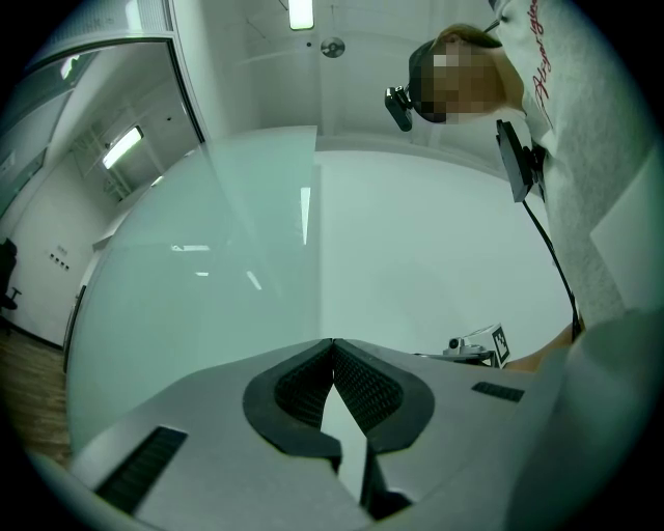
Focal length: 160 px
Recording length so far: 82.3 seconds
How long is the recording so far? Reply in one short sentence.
The recording is 82.3 seconds long so far.
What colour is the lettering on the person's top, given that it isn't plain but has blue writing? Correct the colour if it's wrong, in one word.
Red
Is it the case that the wall near (x=437, y=240) lies farther from the camera than the point near (x=197, y=279)?
yes
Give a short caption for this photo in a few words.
Gripper beside a person in an office
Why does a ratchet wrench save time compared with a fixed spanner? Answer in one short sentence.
It can keep turning a fastener without being lifted off and repositioned after each stroke.
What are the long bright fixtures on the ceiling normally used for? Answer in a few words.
Lighting the room
Checking: how far is the wall near (x=437, y=240) from the point near (x=197, y=279) in mm? A rough figure will do.
1138 millimeters
